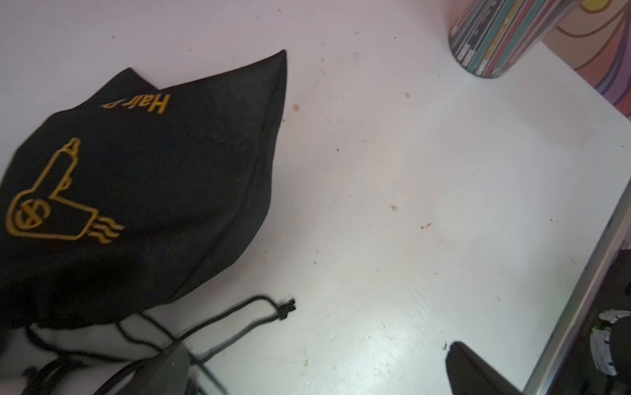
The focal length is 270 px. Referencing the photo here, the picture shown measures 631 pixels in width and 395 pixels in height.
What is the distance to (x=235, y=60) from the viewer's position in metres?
0.278

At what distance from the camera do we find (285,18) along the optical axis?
11.90 inches

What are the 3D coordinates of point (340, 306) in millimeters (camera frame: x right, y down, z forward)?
(21, 88, 226)

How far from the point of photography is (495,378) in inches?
2.90

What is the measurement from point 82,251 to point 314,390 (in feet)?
0.598

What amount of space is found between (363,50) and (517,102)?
19.3cm

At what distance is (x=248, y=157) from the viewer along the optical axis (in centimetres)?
17.9

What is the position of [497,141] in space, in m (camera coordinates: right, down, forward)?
(0.204, -0.058, 0.300)

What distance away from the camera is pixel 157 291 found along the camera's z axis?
15.5 cm

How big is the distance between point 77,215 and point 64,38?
197mm

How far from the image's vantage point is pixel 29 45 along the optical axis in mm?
250

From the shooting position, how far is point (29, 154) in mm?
171

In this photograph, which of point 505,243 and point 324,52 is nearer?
point 505,243

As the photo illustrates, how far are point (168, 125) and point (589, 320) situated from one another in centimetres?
39.6

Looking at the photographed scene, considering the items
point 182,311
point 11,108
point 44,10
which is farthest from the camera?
point 44,10

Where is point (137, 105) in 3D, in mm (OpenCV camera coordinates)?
(-115, -55, 175)

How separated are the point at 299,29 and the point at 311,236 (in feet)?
0.705

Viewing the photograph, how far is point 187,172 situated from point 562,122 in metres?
0.415

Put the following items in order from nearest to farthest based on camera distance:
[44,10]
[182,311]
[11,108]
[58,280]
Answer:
[58,280] → [182,311] → [11,108] → [44,10]

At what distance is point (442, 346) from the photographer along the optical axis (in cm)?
22.9

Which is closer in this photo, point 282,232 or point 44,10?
point 282,232

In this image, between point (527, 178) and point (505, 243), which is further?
point (527, 178)

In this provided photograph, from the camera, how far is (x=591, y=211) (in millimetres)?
293
